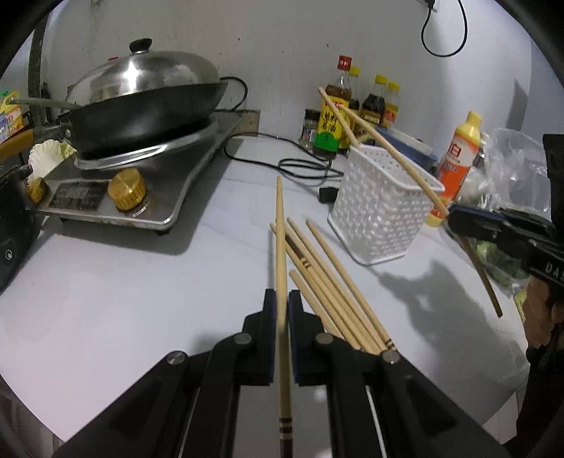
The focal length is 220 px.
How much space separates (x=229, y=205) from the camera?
310mm

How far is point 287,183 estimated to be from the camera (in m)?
0.377

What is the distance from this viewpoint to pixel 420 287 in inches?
9.38

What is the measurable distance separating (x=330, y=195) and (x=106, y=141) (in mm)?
344

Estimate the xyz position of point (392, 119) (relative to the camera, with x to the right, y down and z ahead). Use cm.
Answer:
(31.6, -33.7, 47.5)

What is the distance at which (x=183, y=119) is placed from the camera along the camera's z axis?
0.807 feet

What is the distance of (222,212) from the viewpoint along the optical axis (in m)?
0.296

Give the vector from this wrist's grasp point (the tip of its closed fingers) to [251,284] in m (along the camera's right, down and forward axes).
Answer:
(-0.029, 0.011, 0.088)

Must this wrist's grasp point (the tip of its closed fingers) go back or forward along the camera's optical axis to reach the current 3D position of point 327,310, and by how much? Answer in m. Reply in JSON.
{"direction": "forward", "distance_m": 0.071}

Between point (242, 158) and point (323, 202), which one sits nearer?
point (323, 202)

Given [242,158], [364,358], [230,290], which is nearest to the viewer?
[364,358]

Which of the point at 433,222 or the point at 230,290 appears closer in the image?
the point at 230,290

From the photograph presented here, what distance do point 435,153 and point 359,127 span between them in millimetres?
343

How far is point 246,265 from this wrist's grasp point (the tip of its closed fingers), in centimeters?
11.0

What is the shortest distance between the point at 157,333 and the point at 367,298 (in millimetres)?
218

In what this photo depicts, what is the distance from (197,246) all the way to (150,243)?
6.5 centimetres

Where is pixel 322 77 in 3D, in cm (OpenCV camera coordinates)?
(11.6, -43.7, 45.3)

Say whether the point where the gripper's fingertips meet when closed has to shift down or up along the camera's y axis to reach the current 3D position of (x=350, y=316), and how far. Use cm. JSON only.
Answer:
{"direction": "down", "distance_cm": 4.1}

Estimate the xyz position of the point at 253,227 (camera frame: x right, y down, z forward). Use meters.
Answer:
(-0.033, -0.016, 0.281)

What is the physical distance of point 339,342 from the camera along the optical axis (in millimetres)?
77

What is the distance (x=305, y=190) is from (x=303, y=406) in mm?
321

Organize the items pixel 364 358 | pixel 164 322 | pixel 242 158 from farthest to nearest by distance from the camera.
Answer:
1. pixel 242 158
2. pixel 164 322
3. pixel 364 358

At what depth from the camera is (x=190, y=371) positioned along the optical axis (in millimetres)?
64

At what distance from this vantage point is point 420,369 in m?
0.158

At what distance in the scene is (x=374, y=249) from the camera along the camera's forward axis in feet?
0.772

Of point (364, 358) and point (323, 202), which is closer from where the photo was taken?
point (364, 358)

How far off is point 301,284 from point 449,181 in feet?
1.053
